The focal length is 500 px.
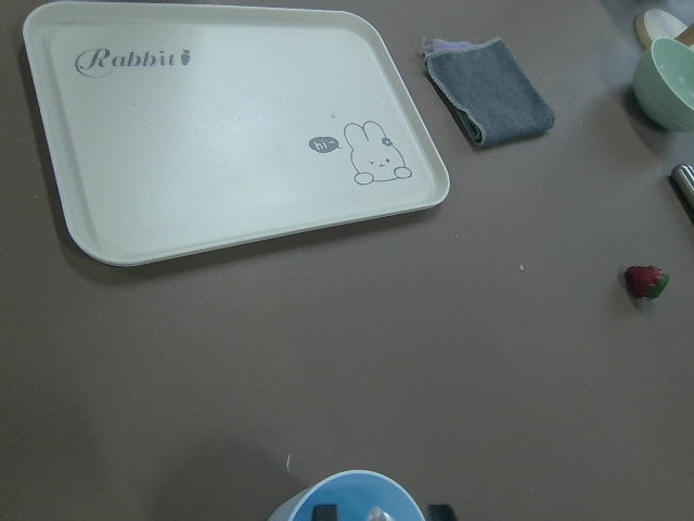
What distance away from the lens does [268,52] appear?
0.446 metres

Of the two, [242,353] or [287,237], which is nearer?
[242,353]

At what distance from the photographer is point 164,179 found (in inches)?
14.05

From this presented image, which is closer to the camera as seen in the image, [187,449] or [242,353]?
[187,449]

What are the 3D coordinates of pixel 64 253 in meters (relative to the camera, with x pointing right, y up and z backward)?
(-0.175, 0.006, -0.312)

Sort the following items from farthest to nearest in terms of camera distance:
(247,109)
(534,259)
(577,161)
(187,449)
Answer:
(577,161) > (534,259) > (247,109) > (187,449)

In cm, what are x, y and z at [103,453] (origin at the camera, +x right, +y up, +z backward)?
(-13.4, -10.4, -27.6)

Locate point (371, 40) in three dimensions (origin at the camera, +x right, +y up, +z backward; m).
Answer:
(0.024, 0.222, -0.504)

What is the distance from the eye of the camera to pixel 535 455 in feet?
1.244

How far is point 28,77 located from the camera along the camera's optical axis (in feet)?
1.153

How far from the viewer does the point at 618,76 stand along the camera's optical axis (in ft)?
2.208

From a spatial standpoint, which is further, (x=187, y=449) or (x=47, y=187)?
(x=47, y=187)

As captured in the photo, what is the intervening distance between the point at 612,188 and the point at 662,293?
0.413 ft

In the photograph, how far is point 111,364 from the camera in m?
0.296

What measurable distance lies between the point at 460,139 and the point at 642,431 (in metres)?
0.308

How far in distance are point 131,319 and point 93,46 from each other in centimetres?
21.9

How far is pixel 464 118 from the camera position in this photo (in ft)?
1.654

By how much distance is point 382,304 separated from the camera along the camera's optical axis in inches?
15.12

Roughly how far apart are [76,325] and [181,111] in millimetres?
180

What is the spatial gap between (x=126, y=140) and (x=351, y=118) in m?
0.191

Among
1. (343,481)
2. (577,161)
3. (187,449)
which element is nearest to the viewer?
(343,481)

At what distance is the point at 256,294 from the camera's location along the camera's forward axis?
0.348m

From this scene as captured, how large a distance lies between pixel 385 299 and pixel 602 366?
212mm
